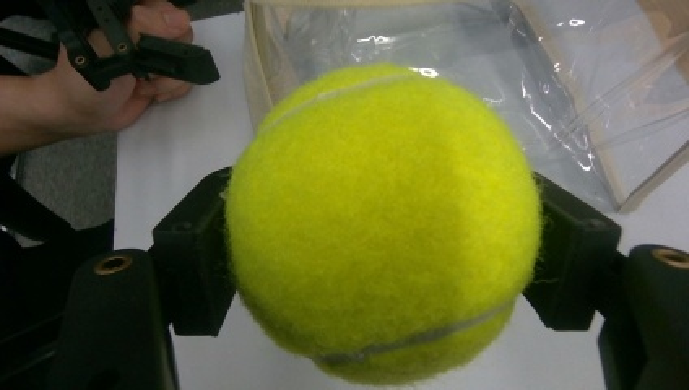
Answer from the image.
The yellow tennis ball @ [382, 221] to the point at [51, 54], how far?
~145.2 centimeters
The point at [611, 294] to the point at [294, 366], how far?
~21.9 centimeters
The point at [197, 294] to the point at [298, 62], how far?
~28.2 centimeters
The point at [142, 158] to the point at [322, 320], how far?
~30.8 centimeters
